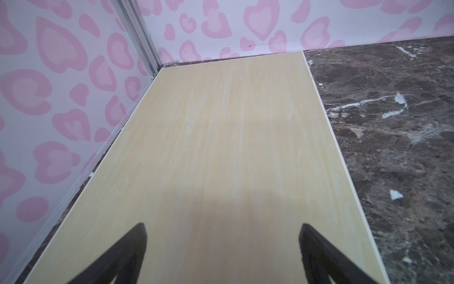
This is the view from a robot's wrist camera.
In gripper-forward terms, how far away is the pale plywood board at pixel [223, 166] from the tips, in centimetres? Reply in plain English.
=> Around 9 cm forward.
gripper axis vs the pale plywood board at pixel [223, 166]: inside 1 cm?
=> No.
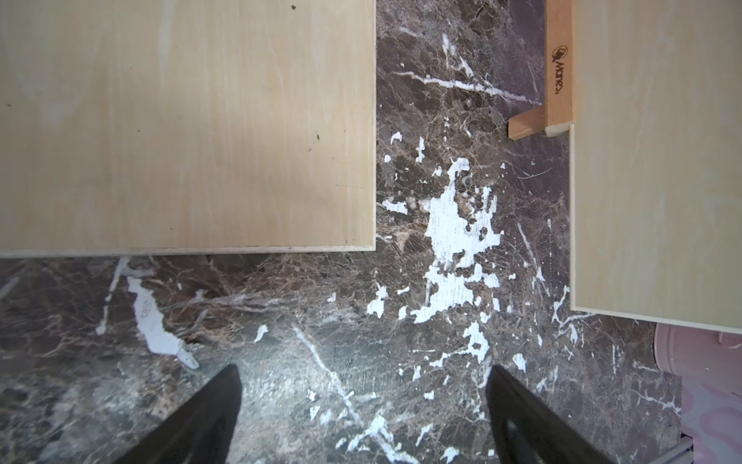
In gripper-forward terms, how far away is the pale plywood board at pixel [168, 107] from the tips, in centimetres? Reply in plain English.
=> Around 8 cm forward.
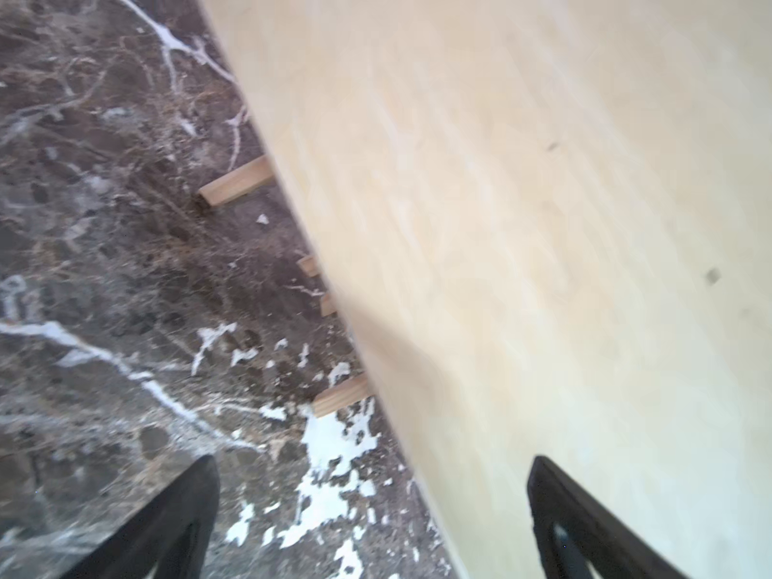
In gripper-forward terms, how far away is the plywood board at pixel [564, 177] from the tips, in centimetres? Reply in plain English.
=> Around 7 cm forward.
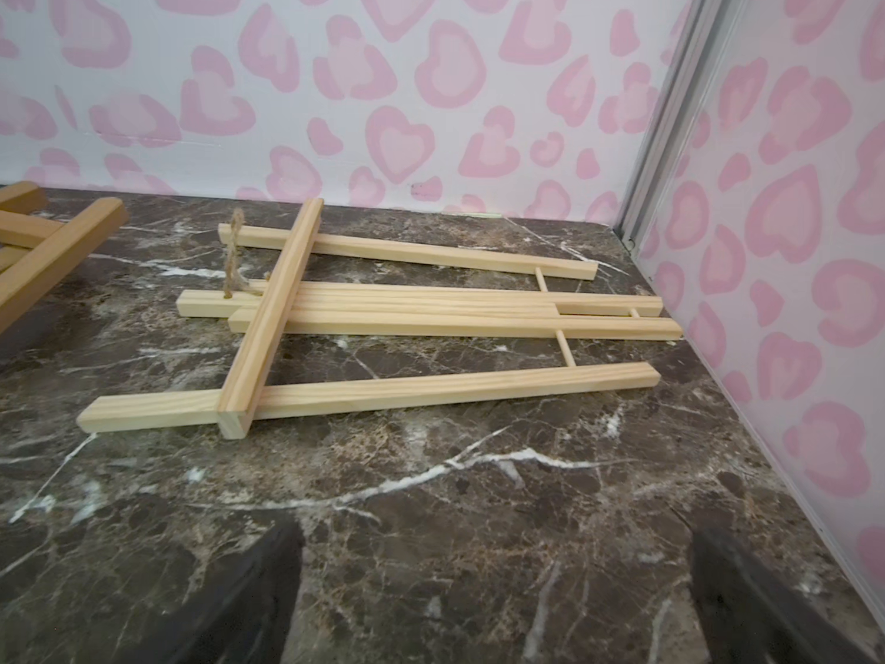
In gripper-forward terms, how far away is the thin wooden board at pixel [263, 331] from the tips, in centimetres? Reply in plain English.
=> Around 14 cm forward.
